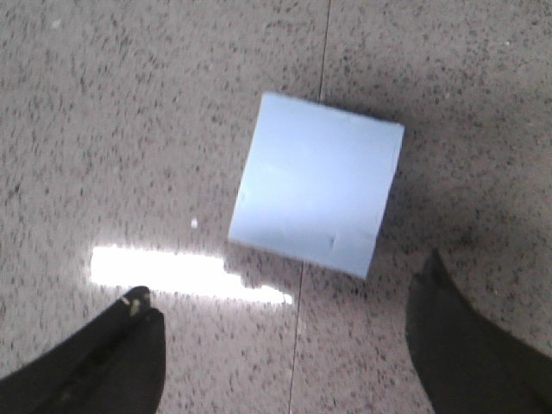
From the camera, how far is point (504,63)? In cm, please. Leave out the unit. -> 22.5
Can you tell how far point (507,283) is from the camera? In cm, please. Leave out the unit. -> 22.2
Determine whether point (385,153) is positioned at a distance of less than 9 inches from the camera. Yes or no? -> Yes.
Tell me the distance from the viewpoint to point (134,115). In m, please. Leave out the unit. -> 0.238
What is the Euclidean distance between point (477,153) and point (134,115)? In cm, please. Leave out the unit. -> 18.7
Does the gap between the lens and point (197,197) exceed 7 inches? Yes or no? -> Yes.
